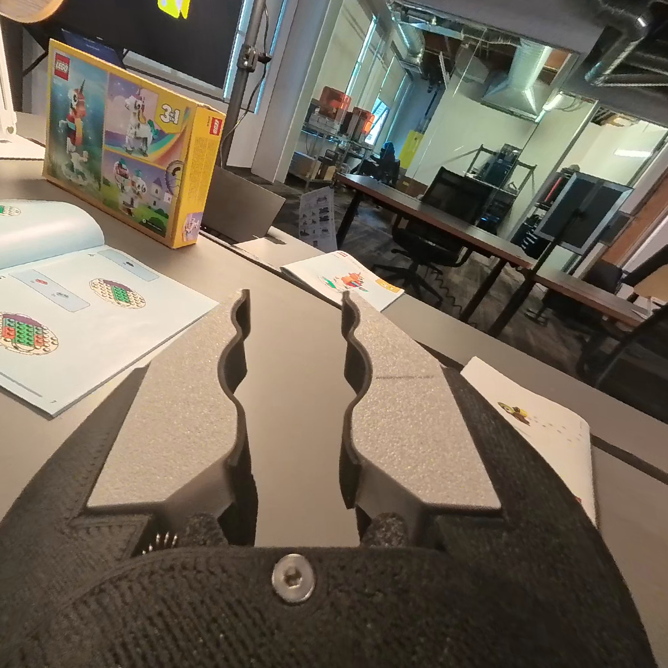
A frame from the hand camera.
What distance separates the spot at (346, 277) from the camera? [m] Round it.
0.51 metres
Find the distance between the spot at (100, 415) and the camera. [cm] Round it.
8 centimetres
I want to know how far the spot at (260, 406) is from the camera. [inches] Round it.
9 inches
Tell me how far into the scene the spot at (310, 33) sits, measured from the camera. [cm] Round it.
436 centimetres
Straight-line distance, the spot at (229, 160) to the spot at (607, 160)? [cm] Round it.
504 centimetres
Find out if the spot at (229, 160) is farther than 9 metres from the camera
no
